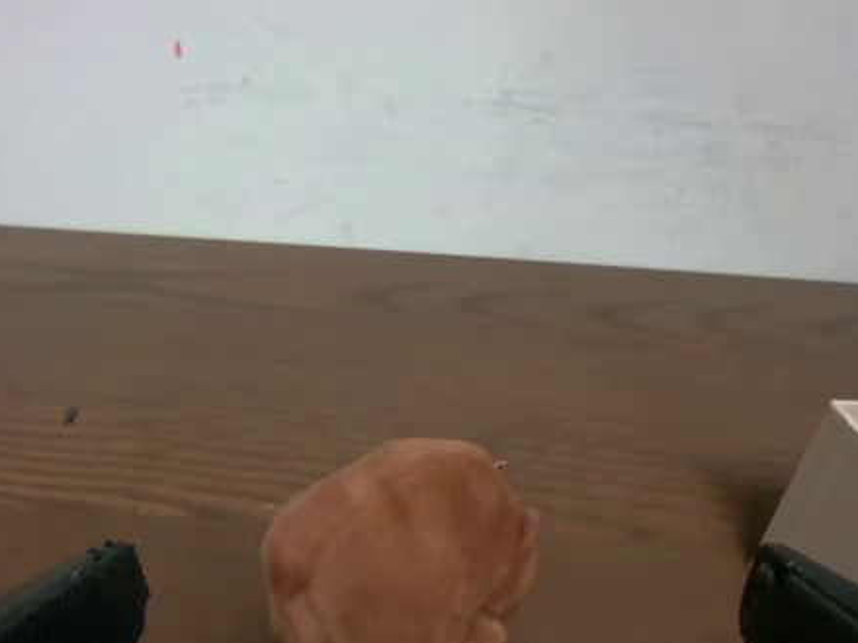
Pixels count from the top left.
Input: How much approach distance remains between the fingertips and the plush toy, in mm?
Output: 92 mm
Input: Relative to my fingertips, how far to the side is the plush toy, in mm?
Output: 11 mm to the left
